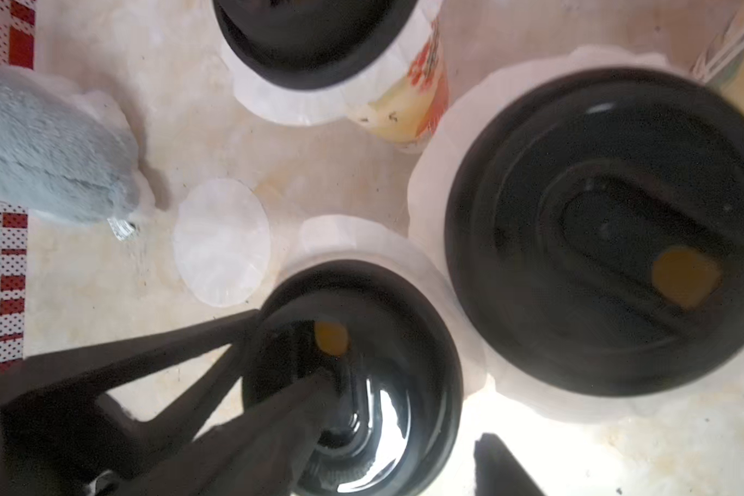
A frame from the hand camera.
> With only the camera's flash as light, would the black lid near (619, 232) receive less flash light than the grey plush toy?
no
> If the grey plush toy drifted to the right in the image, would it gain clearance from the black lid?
no
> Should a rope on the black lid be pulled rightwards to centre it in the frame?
no
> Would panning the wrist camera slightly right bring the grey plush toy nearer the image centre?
no
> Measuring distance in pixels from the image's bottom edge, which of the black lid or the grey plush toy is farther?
the grey plush toy
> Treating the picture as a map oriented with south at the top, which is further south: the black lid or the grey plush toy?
the grey plush toy
